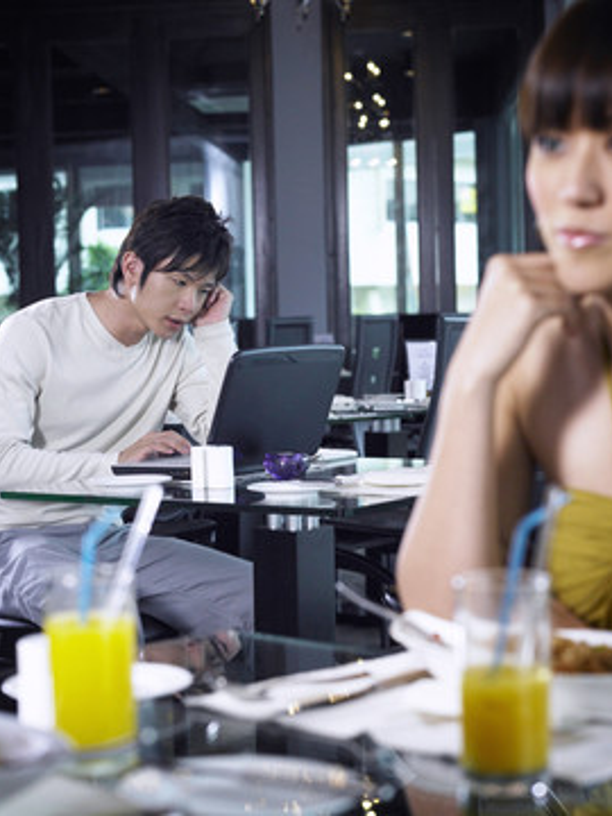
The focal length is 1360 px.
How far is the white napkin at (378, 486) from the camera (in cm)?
256.8
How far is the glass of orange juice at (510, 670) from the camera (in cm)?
95.1
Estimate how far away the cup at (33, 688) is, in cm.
107.2
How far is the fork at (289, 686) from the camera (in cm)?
123.4
